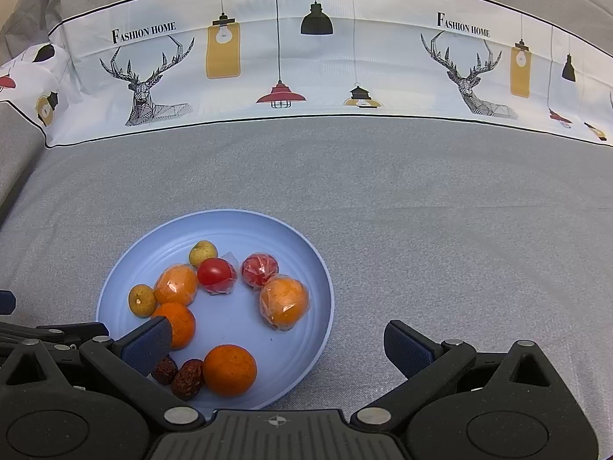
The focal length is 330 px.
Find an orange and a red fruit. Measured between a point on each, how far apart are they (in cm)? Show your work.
Orange: pixel (182, 322), depth: about 24.7 cm
Red fruit: pixel (258, 267), depth: about 27.5 cm
Offset across the image: about 7.2 cm
Depth offset = 27.5 - 24.7 = 2.8 cm
Total distance = sqrt(offset across the image^2 + depth offset^2) = sqrt(7.2^2 + 2.8^2) = 7.7 cm
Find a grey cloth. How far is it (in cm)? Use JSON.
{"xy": [489, 236], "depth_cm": 31.0}
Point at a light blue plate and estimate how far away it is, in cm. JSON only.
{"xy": [226, 318], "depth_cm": 27.3}
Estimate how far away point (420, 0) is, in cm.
44.5
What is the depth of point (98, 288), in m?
0.30
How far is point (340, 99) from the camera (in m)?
0.52
